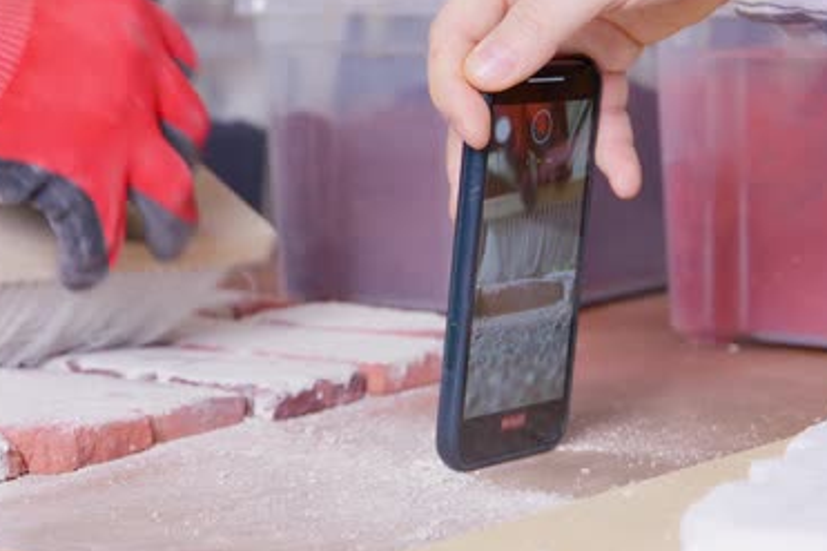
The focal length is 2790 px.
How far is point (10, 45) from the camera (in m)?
1.13
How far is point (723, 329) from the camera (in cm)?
125.9
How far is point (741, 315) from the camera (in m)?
1.25
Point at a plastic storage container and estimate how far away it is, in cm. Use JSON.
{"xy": [400, 157], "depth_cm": 133.6}
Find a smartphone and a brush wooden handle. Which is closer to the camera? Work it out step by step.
Smartphone: at (518, 271), depth ≈ 100.0 cm
Brush wooden handle: at (12, 237), depth ≈ 114.5 cm
Compare the depths: 100.0 < 114.5
Closer to the camera: smartphone
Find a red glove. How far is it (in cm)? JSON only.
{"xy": [45, 97], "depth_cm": 113.9}
